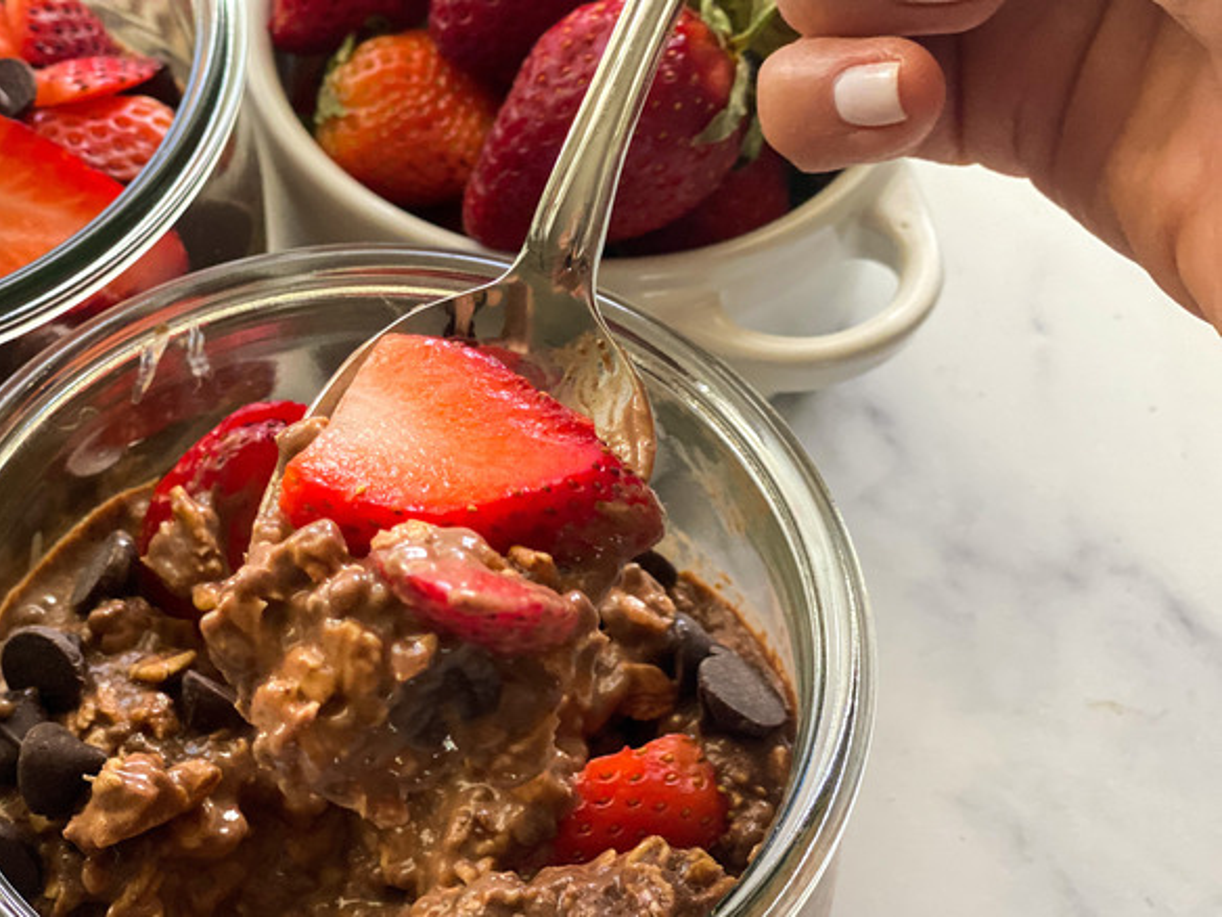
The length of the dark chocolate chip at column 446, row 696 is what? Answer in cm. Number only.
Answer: 1.1
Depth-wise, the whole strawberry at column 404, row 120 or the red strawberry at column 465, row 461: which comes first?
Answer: red strawberry
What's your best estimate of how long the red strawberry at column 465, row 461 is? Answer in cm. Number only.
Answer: 3.3
